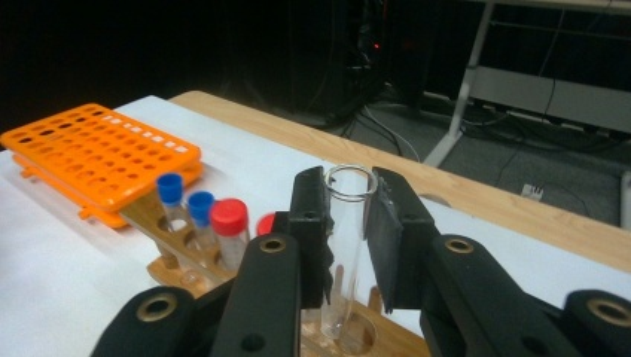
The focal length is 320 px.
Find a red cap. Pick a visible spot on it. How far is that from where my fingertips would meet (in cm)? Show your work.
Where the fingertips would meet: pixel (340, 196), depth ≈ 11.2 cm
Red cap: pixel (228, 211), depth ≈ 17.7 cm
Ahead = object depth − fingertip depth = 17.7 − 11.2 = 6.5 cm
Right of the fingertips ≈ -5.6 cm
Down from the fingertips ≈ 1.2 cm
Distance = √(ahead² + right² + down²) = √(6.5² + (-5.6)² + 1.2²) = 8.7 cm
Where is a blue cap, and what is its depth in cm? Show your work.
Pixel: (170, 182)
Edges: (169, 173), (169, 204)
Size in the image = 204 − 173 = 31 px
Physical size ≈ 2.1 cm
Distance from the camera = focal length × physical size ÷ size in the image = 320 × 2.1 ÷ 31 = 21.7 cm
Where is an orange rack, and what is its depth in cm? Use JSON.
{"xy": [98, 155], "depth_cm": 37.4}
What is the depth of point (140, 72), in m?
1.309
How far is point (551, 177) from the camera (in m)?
1.444
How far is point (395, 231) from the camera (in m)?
0.076
